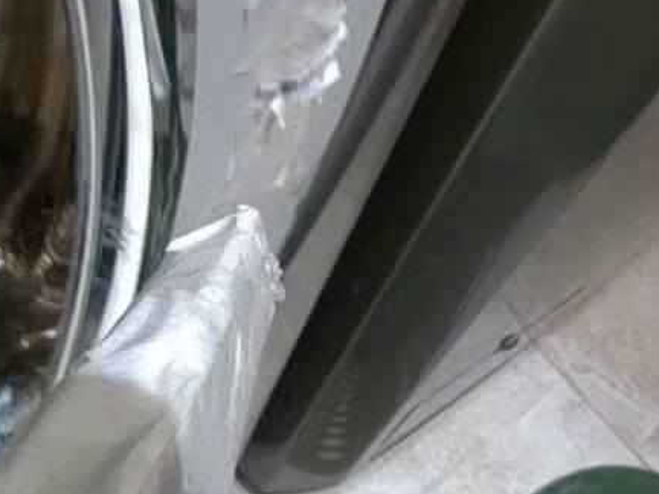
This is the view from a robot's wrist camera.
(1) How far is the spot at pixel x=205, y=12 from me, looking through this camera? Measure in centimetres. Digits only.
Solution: 11.0
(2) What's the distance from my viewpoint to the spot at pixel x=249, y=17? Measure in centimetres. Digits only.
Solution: 11.9
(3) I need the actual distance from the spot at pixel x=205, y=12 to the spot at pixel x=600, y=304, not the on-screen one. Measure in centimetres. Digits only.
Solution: 75.9
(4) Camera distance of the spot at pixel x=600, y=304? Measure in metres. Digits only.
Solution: 0.825
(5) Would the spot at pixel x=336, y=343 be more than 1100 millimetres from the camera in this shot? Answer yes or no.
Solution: no
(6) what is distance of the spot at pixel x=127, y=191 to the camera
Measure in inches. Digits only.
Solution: 5.2
